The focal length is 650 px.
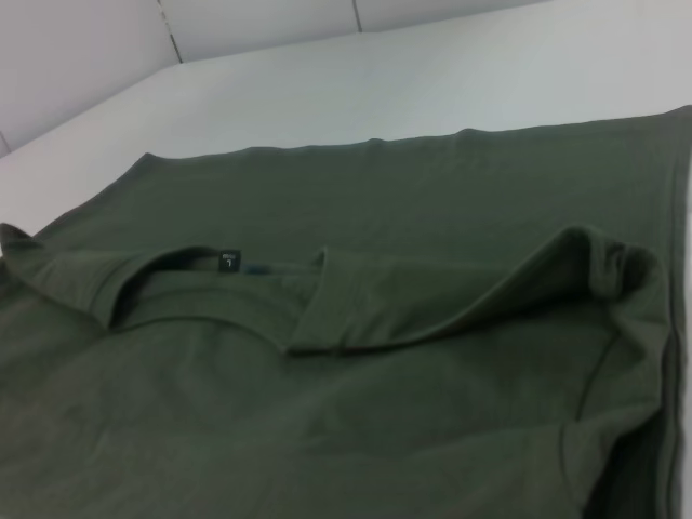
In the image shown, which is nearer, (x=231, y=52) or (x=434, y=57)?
(x=434, y=57)

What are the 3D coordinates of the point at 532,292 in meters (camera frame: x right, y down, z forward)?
(0.086, 0.014, 0.314)

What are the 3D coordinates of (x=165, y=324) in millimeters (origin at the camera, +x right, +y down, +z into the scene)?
(-114, 38, 402)

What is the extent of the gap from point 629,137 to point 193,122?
0.539 metres

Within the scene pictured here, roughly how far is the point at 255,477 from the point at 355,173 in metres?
0.318

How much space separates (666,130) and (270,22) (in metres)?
0.766

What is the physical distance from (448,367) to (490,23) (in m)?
0.685

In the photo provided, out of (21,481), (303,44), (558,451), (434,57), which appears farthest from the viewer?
(303,44)

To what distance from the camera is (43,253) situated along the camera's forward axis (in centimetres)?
50.5

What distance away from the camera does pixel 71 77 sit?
1.029 metres

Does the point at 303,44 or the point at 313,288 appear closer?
the point at 313,288

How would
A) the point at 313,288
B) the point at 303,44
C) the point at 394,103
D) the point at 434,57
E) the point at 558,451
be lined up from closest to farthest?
the point at 558,451 → the point at 313,288 → the point at 394,103 → the point at 434,57 → the point at 303,44

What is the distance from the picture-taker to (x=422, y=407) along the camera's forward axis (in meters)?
0.280

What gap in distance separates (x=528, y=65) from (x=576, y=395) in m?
0.486

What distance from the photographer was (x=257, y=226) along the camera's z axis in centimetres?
49.4

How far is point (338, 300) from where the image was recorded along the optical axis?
0.360 metres

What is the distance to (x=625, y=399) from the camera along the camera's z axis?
0.254 m

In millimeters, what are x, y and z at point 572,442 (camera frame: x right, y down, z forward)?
(79, 65, 238)

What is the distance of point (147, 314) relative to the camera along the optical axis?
16.32 inches

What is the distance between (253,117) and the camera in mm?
774

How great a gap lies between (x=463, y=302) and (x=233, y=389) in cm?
12.3

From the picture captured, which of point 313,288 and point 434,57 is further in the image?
point 434,57

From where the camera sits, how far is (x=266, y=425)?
293mm
